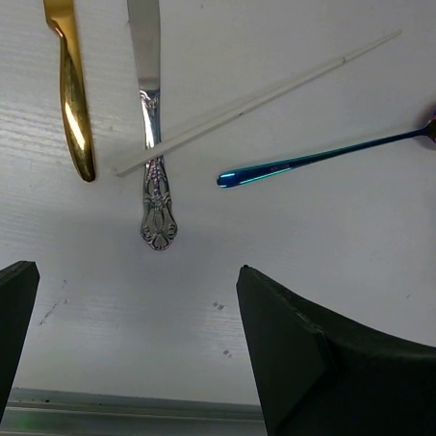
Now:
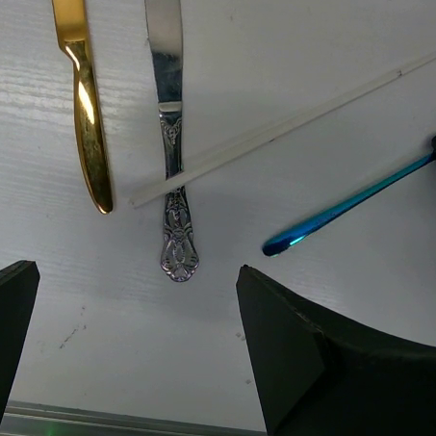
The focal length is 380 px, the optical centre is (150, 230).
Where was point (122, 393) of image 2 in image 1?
[103, 371]
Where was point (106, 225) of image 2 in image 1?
[88, 194]
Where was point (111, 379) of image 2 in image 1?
[92, 357]
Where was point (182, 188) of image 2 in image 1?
[161, 157]
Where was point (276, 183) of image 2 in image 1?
[245, 155]
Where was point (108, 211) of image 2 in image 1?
[90, 180]
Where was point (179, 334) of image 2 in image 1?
[159, 305]
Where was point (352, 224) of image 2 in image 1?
[313, 194]
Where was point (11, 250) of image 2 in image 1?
out of view
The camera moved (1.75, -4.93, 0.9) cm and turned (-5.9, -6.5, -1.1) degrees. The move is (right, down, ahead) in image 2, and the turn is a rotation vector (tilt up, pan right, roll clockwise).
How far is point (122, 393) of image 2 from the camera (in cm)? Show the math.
Same point in image 1: (103, 371)
Lens distortion: small
Corrected for the turn = (103, 371) rotated by (5.9, 6.5, 1.1) degrees = (145, 327)
Shift in y = 327 - 393 = -66 px
Pixels from centre = 327 - 230 = 97 px
Depth = (focal length * move down - pixels from centre * move ahead) / shift = (380 * (-4.93) - 97 * 0.9) / (-66) = (-1873.4 - 87.3) / (-66) = -1960.7 / (-66) = 29.7 cm
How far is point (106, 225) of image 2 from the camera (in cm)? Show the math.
Same point in image 1: (88, 194)
Lens distortion: small
Corrected for the turn = (88, 194) rotated by (5.9, 6.5, 1.1) degrees = (132, 154)
Shift in y = 154 - 225 = -71 px
Pixels from centre = 154 - 230 = -76 px
Depth = (focal length * move down - pixels from centre * move ahead) / shift = (380 * (-4.93) - (-76) * 0.9) / (-71) = (-1873.4 - (-68.4)) / (-71) = -1805 / (-71) = 25.4 cm
